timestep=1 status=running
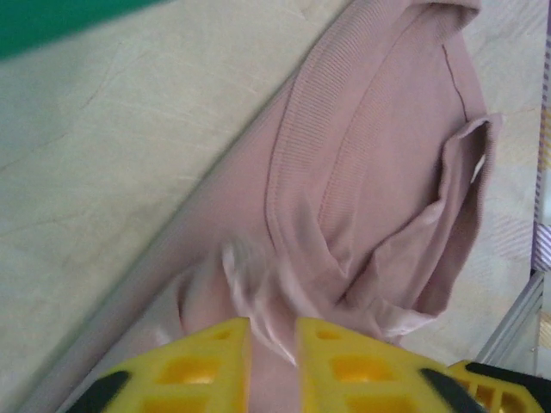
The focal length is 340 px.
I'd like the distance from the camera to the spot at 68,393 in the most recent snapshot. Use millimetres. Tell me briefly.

128 mm, roughly.

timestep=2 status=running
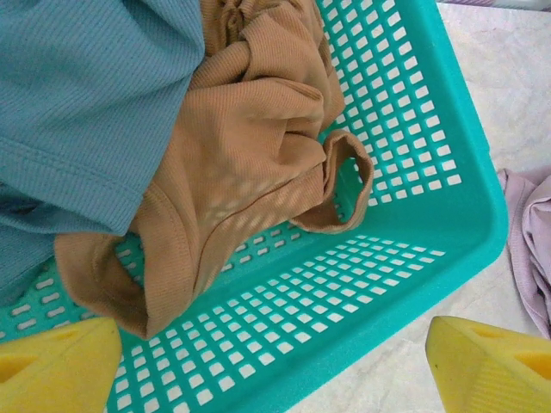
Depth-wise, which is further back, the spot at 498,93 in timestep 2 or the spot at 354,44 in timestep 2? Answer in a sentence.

The spot at 498,93 in timestep 2 is the farther one.

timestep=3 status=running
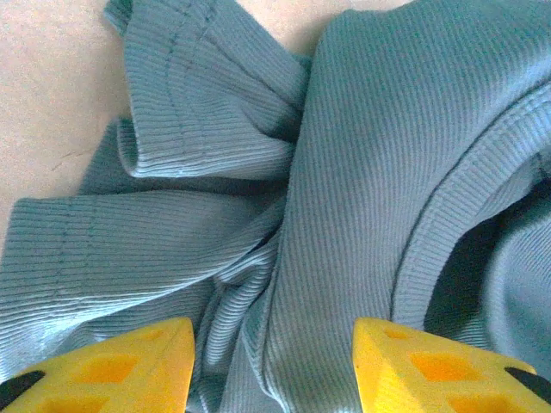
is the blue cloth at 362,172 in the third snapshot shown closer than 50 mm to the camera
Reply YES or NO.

NO.

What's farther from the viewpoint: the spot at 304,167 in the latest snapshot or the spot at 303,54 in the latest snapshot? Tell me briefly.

Farther: the spot at 303,54 in the latest snapshot

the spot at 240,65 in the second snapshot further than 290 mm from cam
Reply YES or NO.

NO.

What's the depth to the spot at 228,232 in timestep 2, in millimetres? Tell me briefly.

Somewhere near 190 mm.

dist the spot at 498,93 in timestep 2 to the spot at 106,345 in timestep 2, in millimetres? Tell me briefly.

Somewhere around 484 mm.

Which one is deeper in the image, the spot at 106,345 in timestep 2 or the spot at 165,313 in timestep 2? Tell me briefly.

Probably the spot at 165,313 in timestep 2.

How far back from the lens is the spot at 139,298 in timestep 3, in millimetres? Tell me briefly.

97 mm from the camera.

